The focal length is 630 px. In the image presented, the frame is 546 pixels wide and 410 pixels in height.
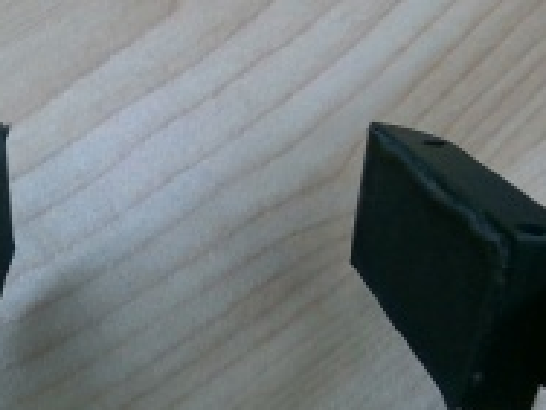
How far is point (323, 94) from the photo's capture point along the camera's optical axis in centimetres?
13.8

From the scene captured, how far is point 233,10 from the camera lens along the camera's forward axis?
0.146m

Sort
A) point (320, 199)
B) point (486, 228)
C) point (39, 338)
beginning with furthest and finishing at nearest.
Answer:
1. point (320, 199)
2. point (39, 338)
3. point (486, 228)

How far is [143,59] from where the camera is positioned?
13.6cm

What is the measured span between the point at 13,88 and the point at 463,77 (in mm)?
97

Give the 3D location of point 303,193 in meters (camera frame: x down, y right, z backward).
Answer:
(-0.002, 0.005, -0.127)

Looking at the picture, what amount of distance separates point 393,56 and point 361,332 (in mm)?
63

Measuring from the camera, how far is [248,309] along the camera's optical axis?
11.4 cm

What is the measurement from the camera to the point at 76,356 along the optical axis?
0.345ft

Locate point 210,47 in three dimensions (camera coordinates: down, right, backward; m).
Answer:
(-0.035, -0.014, -0.140)

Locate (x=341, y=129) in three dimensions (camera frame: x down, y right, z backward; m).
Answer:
(-0.016, 0.013, -0.135)

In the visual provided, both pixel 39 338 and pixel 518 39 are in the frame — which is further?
pixel 518 39

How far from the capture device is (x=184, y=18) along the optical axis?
14.2cm

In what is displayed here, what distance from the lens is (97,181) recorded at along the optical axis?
121 mm

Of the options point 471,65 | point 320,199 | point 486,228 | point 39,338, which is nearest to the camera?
point 486,228

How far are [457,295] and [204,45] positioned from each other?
9.5cm

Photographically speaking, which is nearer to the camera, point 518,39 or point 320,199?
point 320,199

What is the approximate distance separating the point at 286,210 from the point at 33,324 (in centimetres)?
5.2

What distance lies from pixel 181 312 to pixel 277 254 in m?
0.021

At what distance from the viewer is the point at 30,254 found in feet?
0.366

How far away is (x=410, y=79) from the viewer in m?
0.143

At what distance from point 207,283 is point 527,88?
0.082 m

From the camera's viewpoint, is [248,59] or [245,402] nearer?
[245,402]
